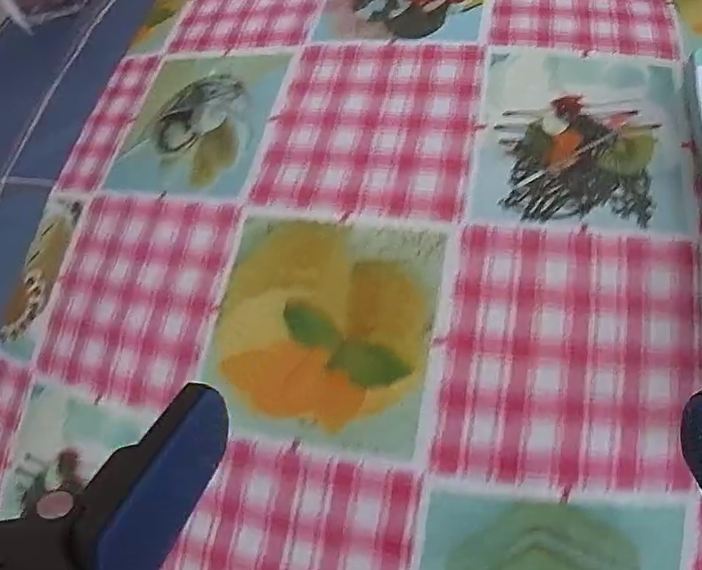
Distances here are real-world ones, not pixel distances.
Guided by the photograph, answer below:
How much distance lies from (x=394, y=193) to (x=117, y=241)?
6.87 inches

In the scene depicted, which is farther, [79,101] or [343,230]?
[79,101]

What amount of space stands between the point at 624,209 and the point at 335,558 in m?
0.22

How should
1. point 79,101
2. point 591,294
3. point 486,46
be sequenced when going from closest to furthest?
point 591,294
point 486,46
point 79,101

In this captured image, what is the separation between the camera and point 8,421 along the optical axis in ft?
0.95

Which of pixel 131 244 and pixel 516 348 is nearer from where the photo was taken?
pixel 516 348

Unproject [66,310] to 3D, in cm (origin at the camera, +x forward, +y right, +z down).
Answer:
(30.9, -17.9, 2.0)

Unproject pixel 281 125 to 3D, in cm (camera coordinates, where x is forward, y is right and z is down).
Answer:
(32.1, -4.4, -9.6)

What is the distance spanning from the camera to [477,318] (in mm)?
248

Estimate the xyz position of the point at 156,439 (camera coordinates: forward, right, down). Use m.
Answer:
(0.090, -0.035, 0.027)

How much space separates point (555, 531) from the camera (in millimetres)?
203

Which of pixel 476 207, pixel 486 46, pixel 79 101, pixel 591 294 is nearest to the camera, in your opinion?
pixel 591 294

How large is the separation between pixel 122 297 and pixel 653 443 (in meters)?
0.29

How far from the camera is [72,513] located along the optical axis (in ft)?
0.24

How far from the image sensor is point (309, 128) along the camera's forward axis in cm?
31.5

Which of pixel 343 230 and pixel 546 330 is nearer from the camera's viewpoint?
pixel 546 330

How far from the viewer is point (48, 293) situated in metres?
0.32

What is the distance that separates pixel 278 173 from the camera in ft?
1.01

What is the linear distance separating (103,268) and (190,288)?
6.8 cm

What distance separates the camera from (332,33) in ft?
1.11

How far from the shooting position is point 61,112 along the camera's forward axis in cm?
39.0

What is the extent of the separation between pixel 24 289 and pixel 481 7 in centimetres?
36.0

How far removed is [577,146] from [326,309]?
158 mm
